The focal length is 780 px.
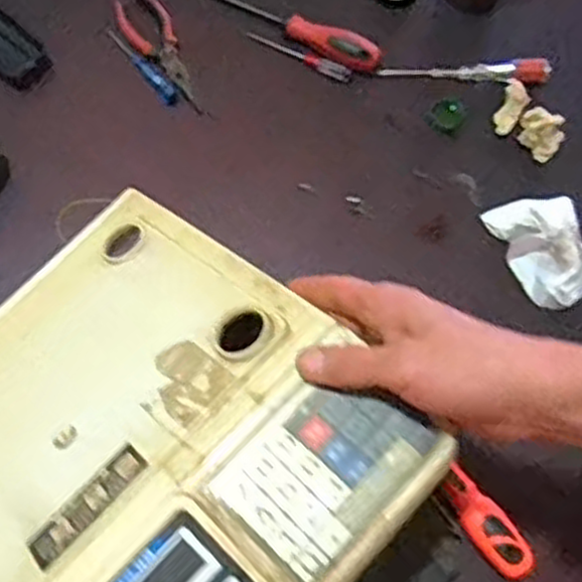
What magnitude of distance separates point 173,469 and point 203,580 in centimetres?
6.1

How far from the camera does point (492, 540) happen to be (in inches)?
24.72

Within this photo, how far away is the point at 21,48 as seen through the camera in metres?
0.763

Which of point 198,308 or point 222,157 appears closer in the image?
point 198,308

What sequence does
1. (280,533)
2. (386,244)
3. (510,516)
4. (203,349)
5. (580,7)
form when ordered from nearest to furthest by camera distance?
(280,533)
(203,349)
(510,516)
(386,244)
(580,7)

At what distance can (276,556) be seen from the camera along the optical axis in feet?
1.383

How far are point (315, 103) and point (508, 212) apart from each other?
20.9cm

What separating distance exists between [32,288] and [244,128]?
27.6 cm

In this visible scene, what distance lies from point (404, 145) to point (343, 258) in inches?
4.91

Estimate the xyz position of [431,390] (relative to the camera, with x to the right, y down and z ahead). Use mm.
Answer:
(71, 50, 409)

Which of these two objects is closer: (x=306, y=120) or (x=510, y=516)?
(x=510, y=516)

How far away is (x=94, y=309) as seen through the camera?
1.790 ft

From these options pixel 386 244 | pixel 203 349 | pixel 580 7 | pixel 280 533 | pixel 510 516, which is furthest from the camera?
pixel 580 7

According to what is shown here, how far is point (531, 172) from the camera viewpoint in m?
0.761

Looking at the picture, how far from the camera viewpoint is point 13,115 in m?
0.747

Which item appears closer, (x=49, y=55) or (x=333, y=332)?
(x=333, y=332)

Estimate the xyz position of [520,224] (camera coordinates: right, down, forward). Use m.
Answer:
(0.207, -0.062, 0.727)

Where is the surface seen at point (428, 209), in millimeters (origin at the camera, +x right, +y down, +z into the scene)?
(127, -76, 735)

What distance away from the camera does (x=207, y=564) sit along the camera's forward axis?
0.414 metres

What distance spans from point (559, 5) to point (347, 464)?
59.1 cm

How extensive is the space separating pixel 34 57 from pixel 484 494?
1.916 ft

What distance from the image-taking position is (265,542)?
0.423 metres

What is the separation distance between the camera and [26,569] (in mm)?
432
